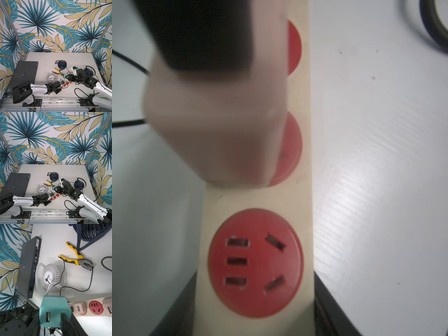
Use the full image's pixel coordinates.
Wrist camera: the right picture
EE-frame vertical error the long cream-beige plastic power strip at (246, 197): up 4.3 centimetres
